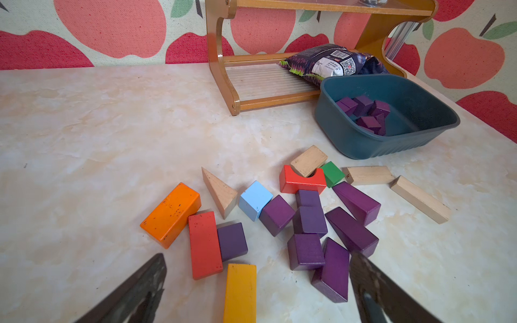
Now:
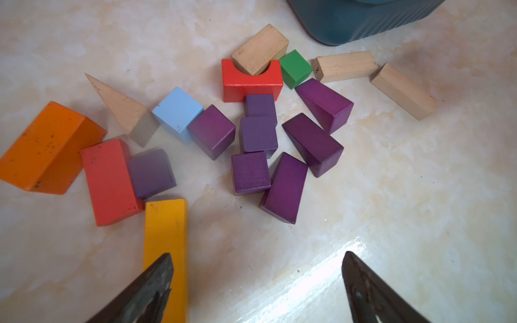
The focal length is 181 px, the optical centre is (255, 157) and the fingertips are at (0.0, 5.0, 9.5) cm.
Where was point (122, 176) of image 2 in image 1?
[213, 239]
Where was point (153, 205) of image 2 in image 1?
[234, 267]
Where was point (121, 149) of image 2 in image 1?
[215, 219]
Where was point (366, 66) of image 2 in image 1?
[385, 176]
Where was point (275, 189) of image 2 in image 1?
[327, 267]
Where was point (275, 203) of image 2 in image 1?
[328, 279]
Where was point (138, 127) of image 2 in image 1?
[229, 205]
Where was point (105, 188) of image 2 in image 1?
[202, 247]
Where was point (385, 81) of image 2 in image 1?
[402, 189]
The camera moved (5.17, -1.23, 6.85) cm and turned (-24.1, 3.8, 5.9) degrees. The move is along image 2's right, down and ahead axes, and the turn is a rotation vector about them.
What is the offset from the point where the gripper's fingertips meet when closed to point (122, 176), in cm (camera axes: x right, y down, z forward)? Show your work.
Same point in image 1: (213, 239)
Lens distortion: small
Corrected for the turn = (213, 239) rotated by (24.1, -3.8, -5.9) degrees = (209, 163)
Shift in x = 209 - 122 = 87 px
Pixels from centre = 209 - 255 = -46 px
Depth = (focal length × move right - pixels from centre × move ahead) / shift = (181 × 5.17 - (-46) × 6.85) / 87 = (935.77 - (-315.1)) / 87 = 1250.87 / 87 = 14.4 cm
Right of the camera = (x - centre x) × depth / focal length = (122 - 255) × 14.4 / 181 = -10.6 cm
Down from the camera = (y - centre y) × depth / focal length = (176 - 157) × 14.4 / 181 = 1.5 cm
Offset = (right, down, depth) - fingertips = (-10.6, 1.5, 14.4) - (0.0, 5.0, 9.5) = (-10.6, -3.5, 4.9) cm
Is that point where the fingertips would close? no
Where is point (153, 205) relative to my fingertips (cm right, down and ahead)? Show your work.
Same point in image 1: (234, 267)
Lens distortion: small
Corrected for the turn = (234, 267) rotated by (24.1, -3.8, -5.9) degrees = (232, 182)
Shift in x = 232 - 153 = 79 px
Pixels from centre = 232 - 255 = -23 px
Depth = (focal length × move right - pixels from centre × move ahead) / shift = (181 × 5.17 - (-23) × 6.85) / 79 = (935.77 - (-157.55)) / 79 = 1093.32 / 79 = 13.8 cm
Right of the camera ≈ -7.7 cm
Down from the camera ≈ 3.4 cm
Offset = (right, down, depth) - fingertips = (-7.7, 3.4, 13.8) - (0.0, 5.0, 9.5) = (-7.7, -1.6, 4.3) cm
Is that point where the fingertips would close? no
